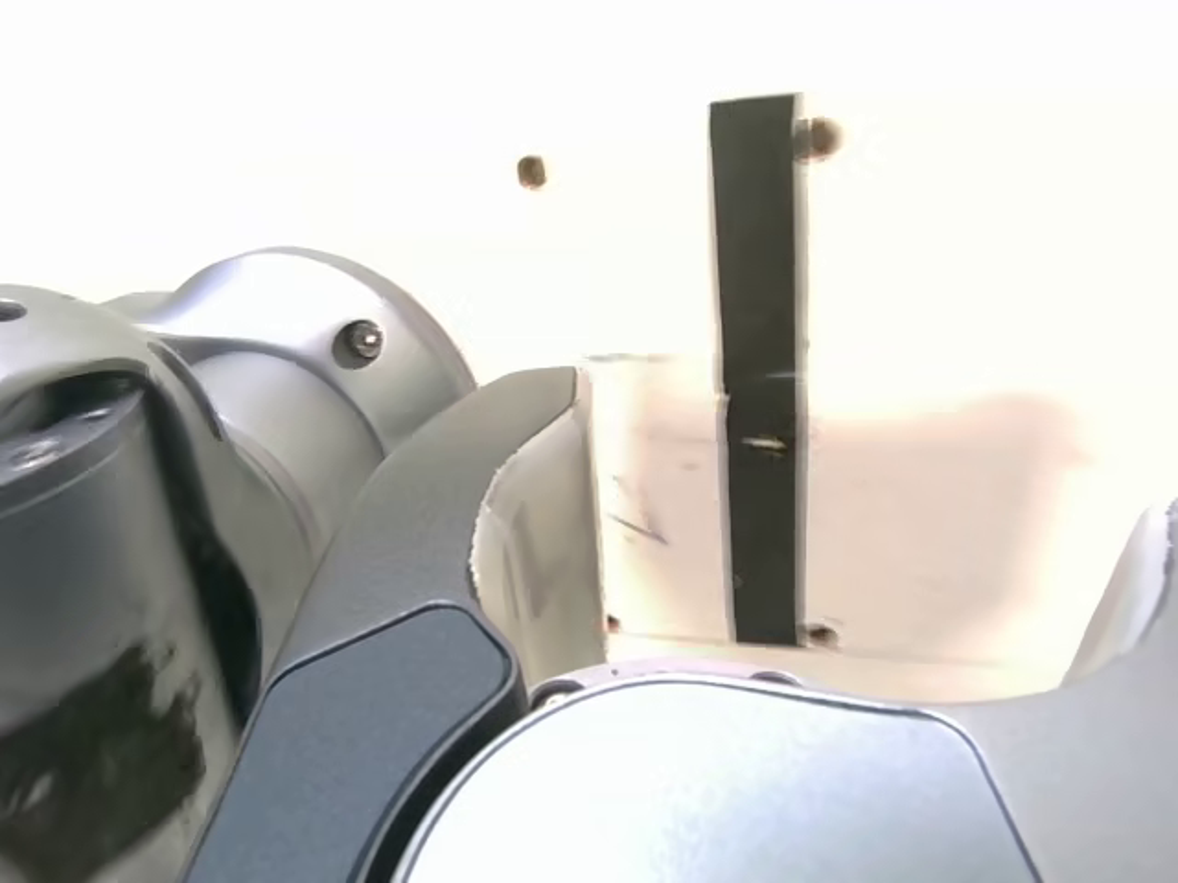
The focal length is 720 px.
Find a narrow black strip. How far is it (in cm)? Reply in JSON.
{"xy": [755, 188], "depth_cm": 15.8}
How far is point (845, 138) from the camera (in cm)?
14.9
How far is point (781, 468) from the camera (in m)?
0.187
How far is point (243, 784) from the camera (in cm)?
6.1
